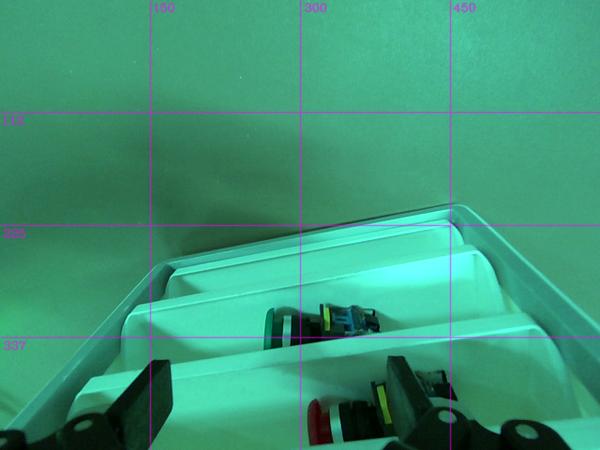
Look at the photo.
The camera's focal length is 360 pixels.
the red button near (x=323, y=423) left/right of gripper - Right.
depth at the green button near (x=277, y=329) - 10 inches.
